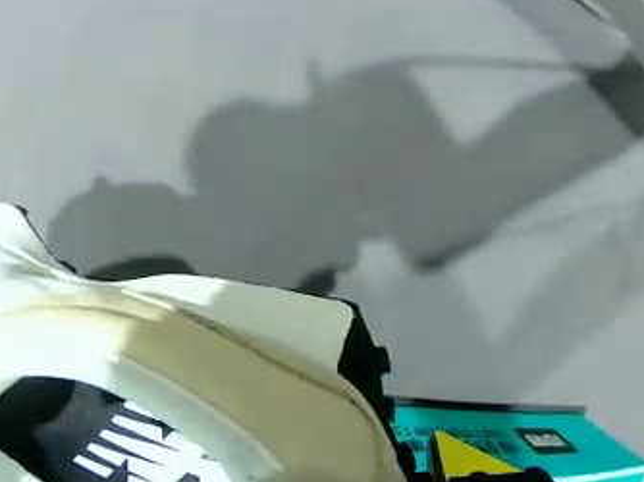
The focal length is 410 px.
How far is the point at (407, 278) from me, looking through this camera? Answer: Approximately 38.1 cm.
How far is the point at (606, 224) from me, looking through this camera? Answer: Approximately 38.6 cm.
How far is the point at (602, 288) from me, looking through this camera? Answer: Approximately 39.1 cm.
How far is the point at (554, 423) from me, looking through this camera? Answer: Approximately 36.4 cm.
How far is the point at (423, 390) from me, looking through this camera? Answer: Approximately 38.8 cm.
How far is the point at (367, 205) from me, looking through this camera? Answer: Approximately 37.5 cm.
